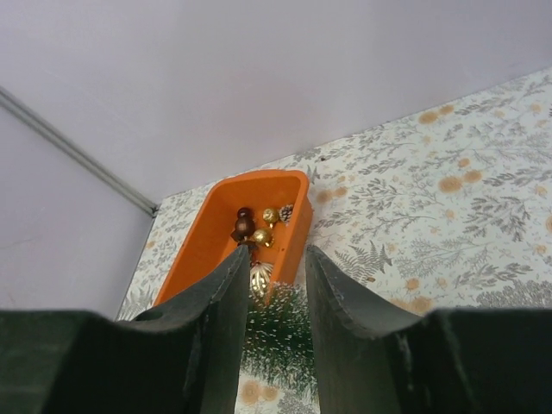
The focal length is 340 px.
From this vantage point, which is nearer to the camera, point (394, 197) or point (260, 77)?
point (394, 197)

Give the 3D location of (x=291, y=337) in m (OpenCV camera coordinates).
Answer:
(0.010, 0.114, 0.302)

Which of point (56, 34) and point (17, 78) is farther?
point (17, 78)

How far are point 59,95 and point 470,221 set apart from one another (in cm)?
96.4

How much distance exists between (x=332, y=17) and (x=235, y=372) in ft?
2.231

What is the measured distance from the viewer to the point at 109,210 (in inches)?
41.42

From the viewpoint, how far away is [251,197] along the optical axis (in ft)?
2.689

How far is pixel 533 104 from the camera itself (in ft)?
2.097

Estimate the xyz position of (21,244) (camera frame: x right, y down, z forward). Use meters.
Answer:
(-0.636, 0.083, 0.822)

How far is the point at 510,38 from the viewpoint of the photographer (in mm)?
637

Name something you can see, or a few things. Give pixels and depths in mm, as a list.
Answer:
- tub (197,250): 776 mm
- tree (280,331): 301 mm

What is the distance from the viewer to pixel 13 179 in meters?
0.837

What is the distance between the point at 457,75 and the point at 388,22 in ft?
0.646

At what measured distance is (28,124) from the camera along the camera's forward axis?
889 mm

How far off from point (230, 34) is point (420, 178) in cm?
47.9

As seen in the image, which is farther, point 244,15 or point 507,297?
point 244,15

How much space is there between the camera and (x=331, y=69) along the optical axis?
0.720m

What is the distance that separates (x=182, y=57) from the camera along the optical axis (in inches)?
28.51
